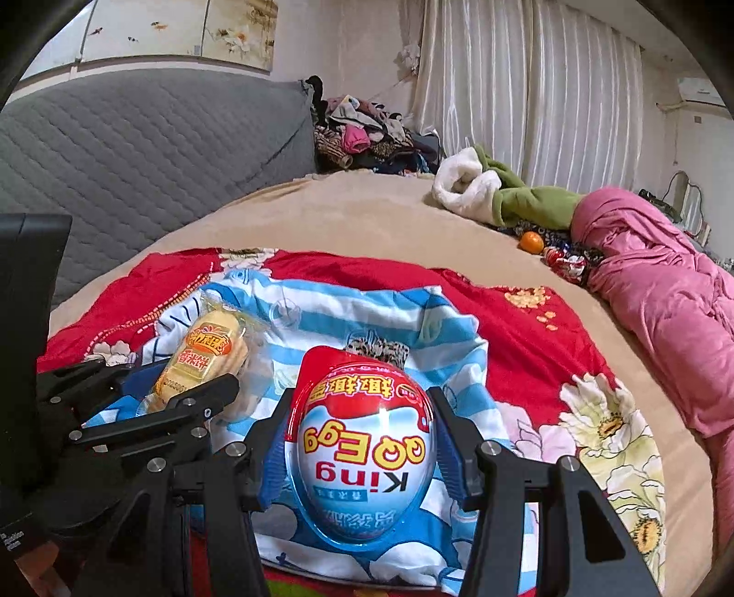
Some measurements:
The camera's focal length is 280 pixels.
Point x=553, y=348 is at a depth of 26.9 cm.
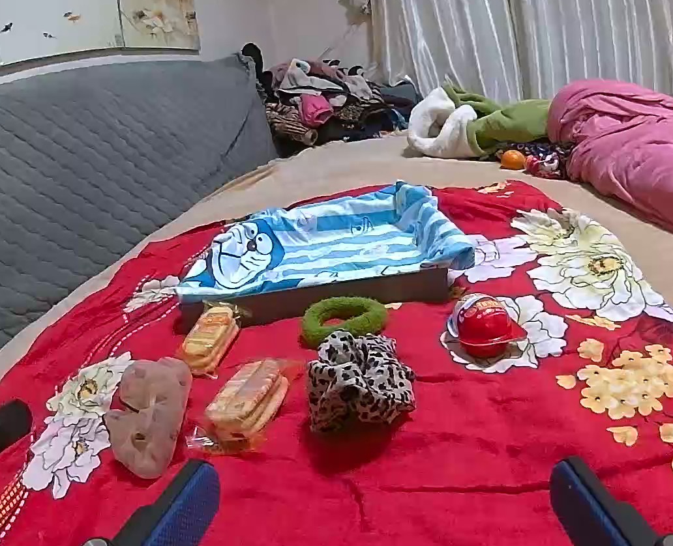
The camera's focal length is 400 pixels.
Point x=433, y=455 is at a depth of 21.3 cm.
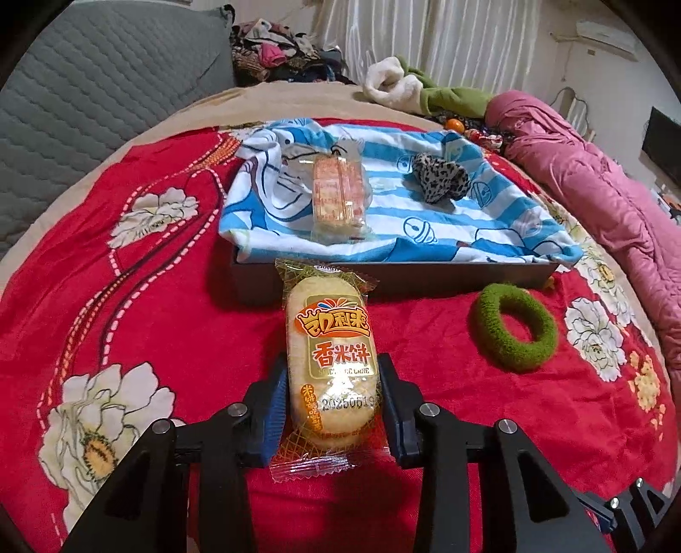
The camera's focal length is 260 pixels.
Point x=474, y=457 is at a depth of 6.3 cm.
